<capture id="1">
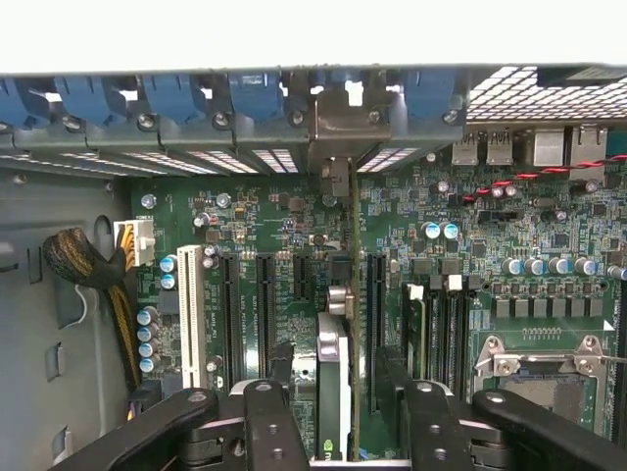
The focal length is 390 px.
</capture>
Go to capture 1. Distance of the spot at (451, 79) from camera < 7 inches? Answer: yep
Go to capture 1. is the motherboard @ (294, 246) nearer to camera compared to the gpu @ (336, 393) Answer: nope
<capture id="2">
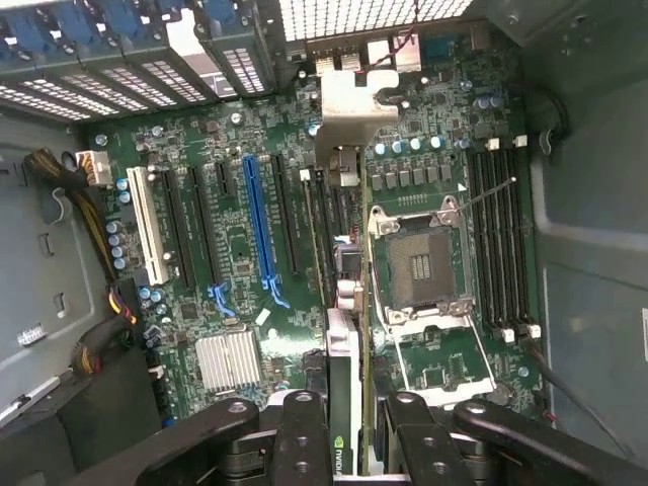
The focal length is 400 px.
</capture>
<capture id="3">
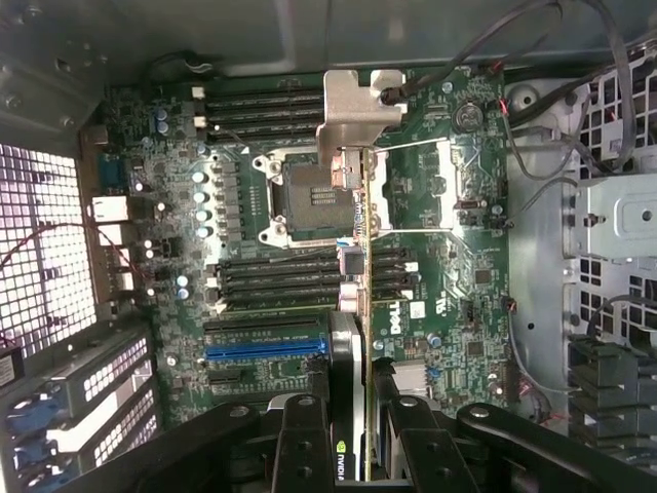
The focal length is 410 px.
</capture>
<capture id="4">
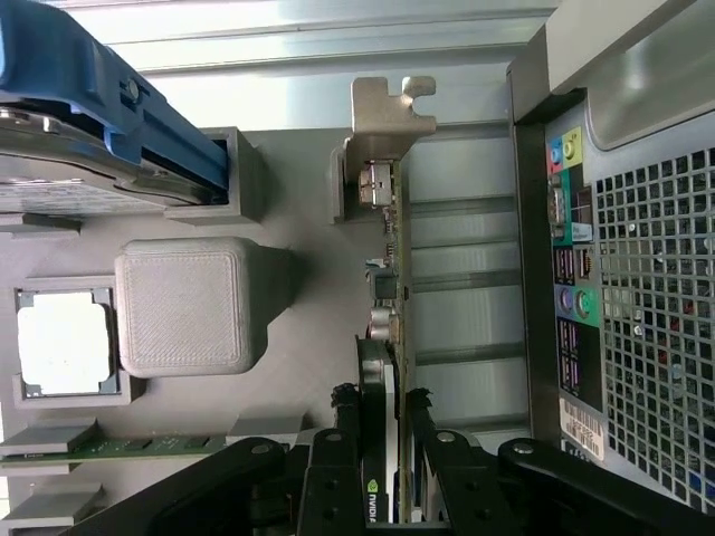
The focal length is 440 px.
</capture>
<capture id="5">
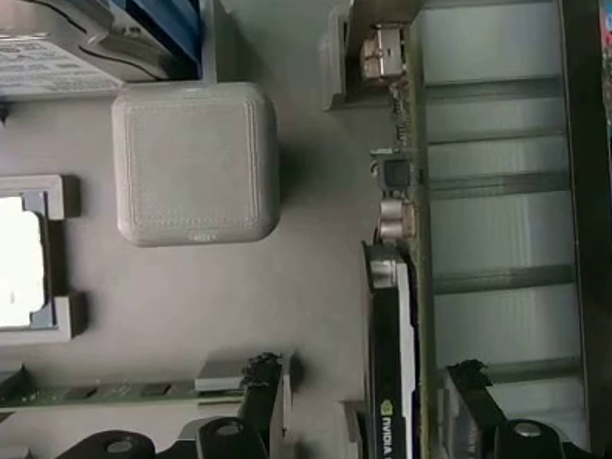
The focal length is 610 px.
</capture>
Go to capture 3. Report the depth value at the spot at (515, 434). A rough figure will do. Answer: That's 4 inches.
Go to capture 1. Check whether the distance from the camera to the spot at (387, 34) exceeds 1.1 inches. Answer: yep
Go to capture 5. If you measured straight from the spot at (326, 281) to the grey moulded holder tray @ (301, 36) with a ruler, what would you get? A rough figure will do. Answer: Looks like 4 inches.
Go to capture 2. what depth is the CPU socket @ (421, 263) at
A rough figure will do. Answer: Depth: 12 inches.
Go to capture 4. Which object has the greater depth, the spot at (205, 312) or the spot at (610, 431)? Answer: The spot at (610, 431), it's more distant.
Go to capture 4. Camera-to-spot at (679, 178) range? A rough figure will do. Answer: 5 inches, roughly.
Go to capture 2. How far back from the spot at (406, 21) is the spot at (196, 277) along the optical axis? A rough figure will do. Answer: The spot at (196, 277) is 2 inches farther back.
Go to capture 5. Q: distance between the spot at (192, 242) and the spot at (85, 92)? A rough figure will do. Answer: Just about 6 inches.
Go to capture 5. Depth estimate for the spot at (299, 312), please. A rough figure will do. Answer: Somewhere near 10 inches.
